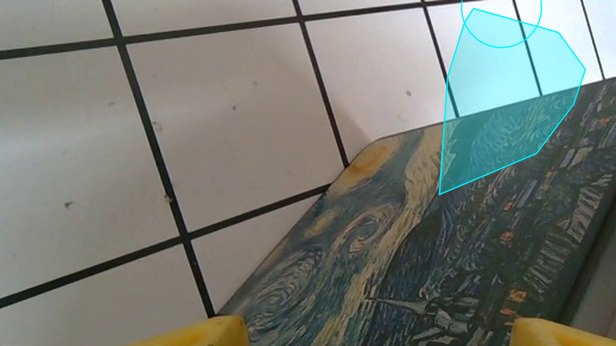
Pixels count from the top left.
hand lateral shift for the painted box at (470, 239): 28 mm right
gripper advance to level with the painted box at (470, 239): 47 mm
